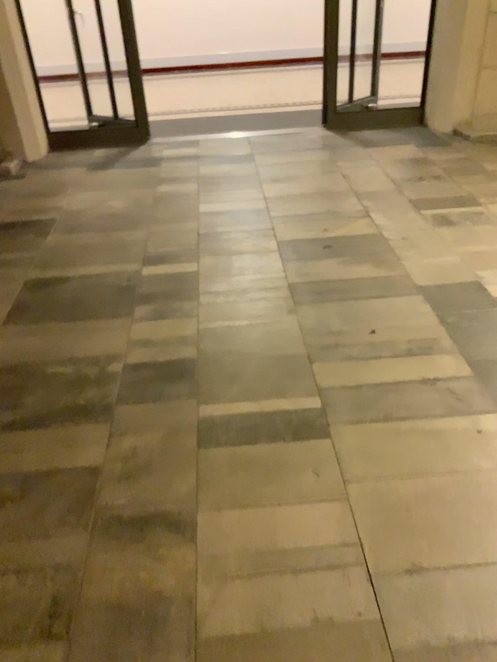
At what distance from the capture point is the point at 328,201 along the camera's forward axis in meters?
3.62

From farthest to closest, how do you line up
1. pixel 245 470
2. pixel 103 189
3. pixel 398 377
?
pixel 103 189 > pixel 398 377 > pixel 245 470

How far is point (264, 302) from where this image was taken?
259 centimetres

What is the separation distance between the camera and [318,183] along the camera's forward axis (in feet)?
12.9

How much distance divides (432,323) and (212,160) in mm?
2724

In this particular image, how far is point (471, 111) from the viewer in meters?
4.70

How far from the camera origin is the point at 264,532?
5.12ft

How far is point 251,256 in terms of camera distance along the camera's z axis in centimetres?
301

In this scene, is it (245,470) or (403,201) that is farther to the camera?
(403,201)

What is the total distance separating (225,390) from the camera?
2084 millimetres

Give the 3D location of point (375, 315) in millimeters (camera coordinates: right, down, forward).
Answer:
(570, -37, 2469)

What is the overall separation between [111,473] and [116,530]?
22 centimetres

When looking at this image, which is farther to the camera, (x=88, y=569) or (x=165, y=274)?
(x=165, y=274)

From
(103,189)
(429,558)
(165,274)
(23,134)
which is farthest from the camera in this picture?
(23,134)

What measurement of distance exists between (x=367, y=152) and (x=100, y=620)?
4095 mm

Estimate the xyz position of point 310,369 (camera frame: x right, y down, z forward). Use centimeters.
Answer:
(25, 18, 217)

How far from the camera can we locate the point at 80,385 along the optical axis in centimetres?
215

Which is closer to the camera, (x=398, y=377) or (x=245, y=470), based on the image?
(x=245, y=470)

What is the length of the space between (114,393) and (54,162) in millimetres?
3118

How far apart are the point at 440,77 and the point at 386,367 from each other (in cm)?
365

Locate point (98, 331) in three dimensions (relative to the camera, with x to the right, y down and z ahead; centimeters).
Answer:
(-66, 3, 247)

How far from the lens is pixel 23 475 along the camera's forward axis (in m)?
1.77

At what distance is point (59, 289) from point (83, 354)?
639 mm
